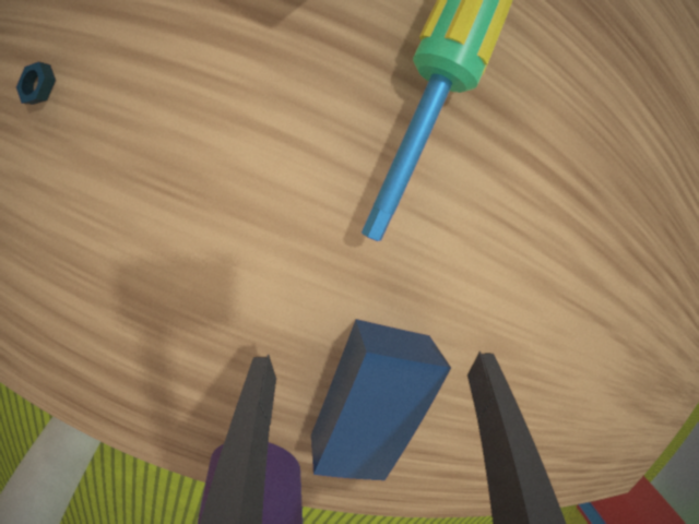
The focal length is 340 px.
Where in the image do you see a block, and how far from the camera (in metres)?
(376,401), 0.119 metres

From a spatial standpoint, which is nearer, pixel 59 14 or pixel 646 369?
pixel 59 14

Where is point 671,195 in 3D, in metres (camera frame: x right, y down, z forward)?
(0.201, -0.041, 0.143)

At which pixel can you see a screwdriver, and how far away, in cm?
(448, 64), 8.9 cm

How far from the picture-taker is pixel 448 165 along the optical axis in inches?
4.80

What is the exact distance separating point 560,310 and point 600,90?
113 millimetres

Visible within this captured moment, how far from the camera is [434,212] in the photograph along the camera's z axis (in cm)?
12.7

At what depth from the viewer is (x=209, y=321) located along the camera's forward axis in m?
0.128

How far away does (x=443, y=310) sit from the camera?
14.0 cm

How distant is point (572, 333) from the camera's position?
0.519 ft

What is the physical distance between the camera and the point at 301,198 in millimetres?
119

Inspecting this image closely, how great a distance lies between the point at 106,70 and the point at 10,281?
0.112 metres

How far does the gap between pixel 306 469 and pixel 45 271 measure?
0.165 metres

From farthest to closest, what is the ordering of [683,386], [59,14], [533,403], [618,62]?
[683,386]
[533,403]
[618,62]
[59,14]

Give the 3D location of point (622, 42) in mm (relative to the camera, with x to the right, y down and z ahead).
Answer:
(143, -115, 111)

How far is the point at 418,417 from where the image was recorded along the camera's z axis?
12.5 cm

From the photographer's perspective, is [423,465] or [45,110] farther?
[423,465]

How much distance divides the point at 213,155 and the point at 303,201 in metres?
0.036

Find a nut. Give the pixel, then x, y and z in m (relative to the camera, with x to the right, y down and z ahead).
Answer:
(30, 82), at (-0.132, -0.074, 0.083)

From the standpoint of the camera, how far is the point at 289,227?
12.1 centimetres
